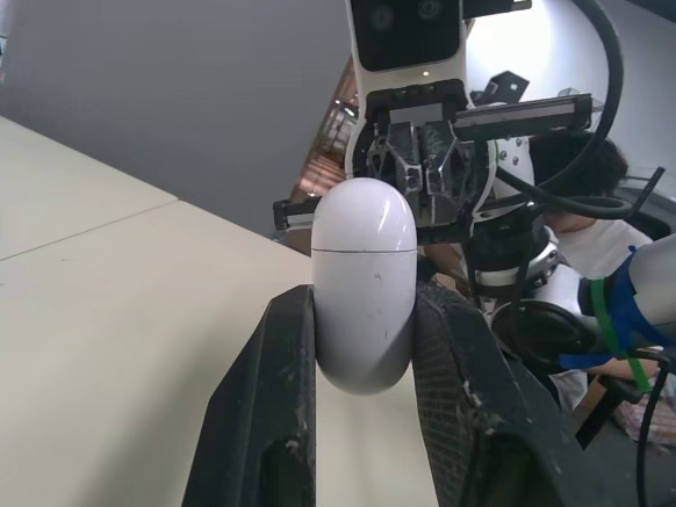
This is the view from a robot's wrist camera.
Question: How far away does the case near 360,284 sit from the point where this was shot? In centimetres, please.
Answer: 8.4 centimetres.

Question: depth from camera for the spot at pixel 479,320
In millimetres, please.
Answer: 77 millimetres.

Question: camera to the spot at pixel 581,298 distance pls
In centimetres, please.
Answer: 33.5 centimetres.

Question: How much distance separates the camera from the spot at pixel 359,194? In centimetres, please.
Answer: 9.0 centimetres.

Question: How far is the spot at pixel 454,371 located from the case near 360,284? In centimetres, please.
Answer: 2.4 centimetres.

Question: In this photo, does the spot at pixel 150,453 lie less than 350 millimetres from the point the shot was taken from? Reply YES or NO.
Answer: YES.

